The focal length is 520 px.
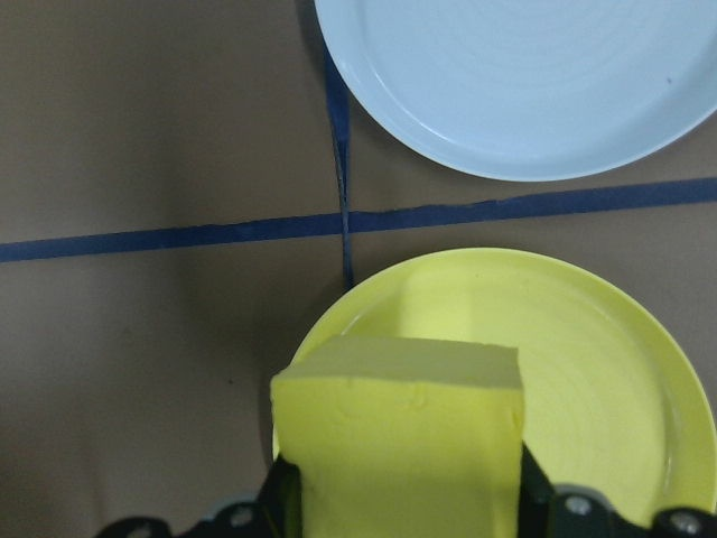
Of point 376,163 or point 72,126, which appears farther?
point 72,126

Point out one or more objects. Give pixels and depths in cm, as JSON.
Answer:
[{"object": "pale blue plate", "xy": [514, 79], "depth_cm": 22.2}, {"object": "yellow plate", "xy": [627, 369], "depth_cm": 22.7}, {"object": "yellow block", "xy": [399, 433], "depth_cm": 12.7}]

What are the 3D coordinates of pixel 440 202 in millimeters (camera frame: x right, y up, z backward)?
(36, 30, -237)

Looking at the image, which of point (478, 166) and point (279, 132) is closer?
point (478, 166)

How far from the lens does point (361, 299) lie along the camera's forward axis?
0.783 ft

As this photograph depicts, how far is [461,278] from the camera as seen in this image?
0.234 m

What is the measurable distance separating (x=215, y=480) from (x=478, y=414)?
0.651 ft

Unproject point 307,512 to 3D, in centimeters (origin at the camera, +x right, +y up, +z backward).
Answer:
(-1.4, -6.3, -13.4)

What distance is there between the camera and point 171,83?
9.96 inches

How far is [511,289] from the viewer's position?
0.231m

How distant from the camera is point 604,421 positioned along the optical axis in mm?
233

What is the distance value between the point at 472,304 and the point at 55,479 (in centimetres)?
25.3

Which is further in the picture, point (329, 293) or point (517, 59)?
point (329, 293)

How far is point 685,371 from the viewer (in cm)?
21.7

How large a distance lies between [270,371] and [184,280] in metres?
0.064

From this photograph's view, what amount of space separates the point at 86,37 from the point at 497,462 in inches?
10.74

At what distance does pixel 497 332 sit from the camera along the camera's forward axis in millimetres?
236

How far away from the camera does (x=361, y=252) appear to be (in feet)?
0.809
